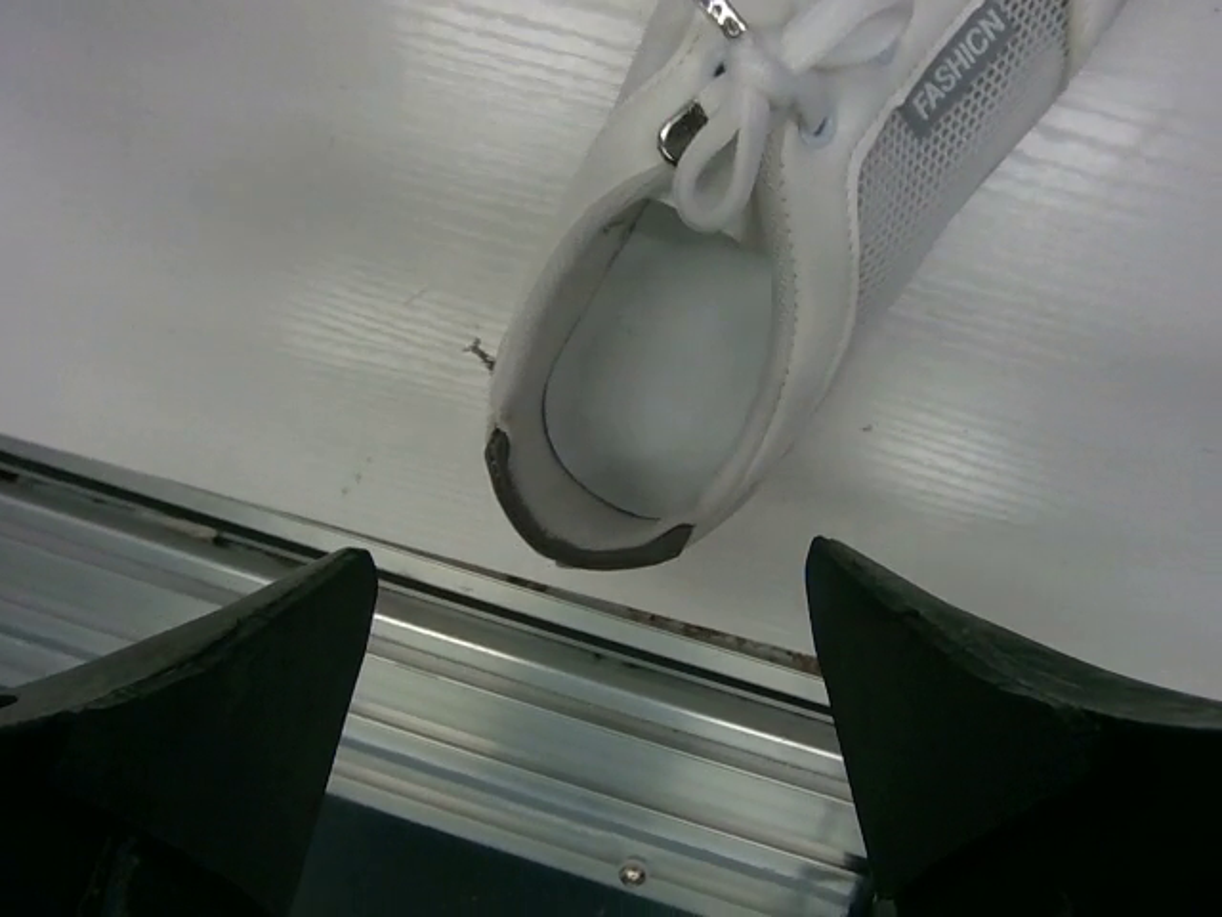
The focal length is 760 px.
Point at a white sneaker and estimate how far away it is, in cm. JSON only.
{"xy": [676, 342], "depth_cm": 22.1}
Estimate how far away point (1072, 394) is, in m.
0.207
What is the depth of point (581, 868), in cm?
29.4
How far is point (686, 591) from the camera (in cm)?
24.8
